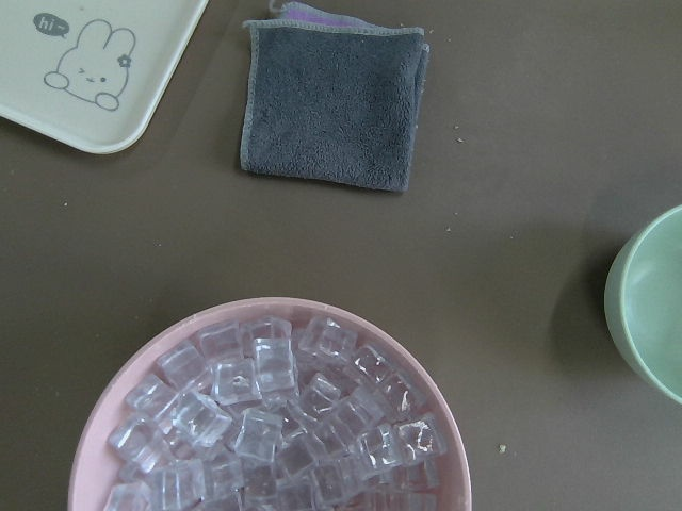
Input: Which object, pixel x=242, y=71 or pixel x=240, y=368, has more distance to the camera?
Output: pixel x=242, y=71
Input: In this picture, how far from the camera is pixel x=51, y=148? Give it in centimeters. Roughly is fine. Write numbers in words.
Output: thirty-six centimetres
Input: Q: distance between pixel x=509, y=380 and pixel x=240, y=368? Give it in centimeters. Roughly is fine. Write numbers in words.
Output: nineteen centimetres
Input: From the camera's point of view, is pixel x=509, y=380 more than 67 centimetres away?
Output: no
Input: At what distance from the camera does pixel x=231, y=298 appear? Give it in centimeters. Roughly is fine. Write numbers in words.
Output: thirty-five centimetres
